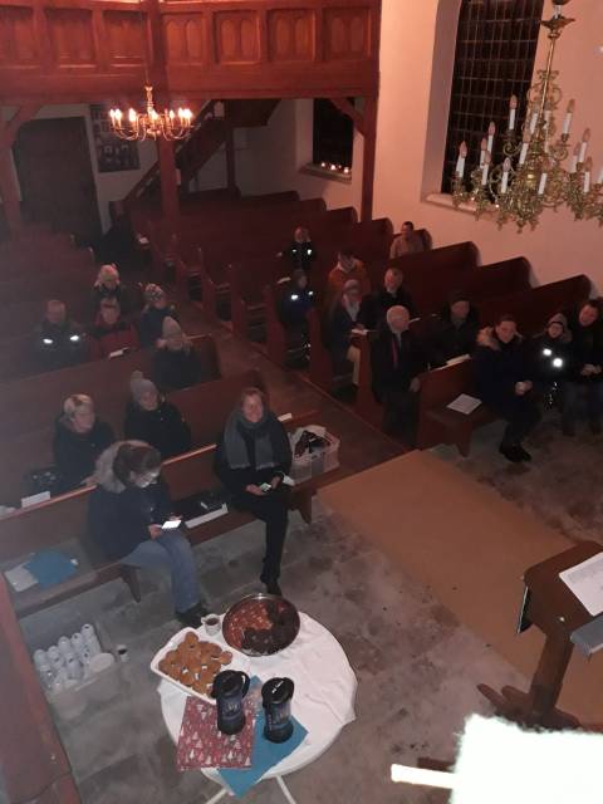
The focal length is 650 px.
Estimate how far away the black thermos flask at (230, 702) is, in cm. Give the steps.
Opposite edges: (234, 669), (227, 735)
Physical size ≈ 30.7 cm
Size in pixels = √((234 - 227)² + (735 - 669)²) = 66 px
Distance = focal length × physical size / size in pixels = 650 × 30.7 / 66 = 302.3 cm
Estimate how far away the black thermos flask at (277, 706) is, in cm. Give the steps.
Opposite edges: (277, 677), (277, 743)
Physical size ≈ 30.8 cm
Size in pixels = 743 - 677 = 66 px
Distance = focal length × physical size / size in pixels = 650 × 30.8 / 66 = 303.3 cm
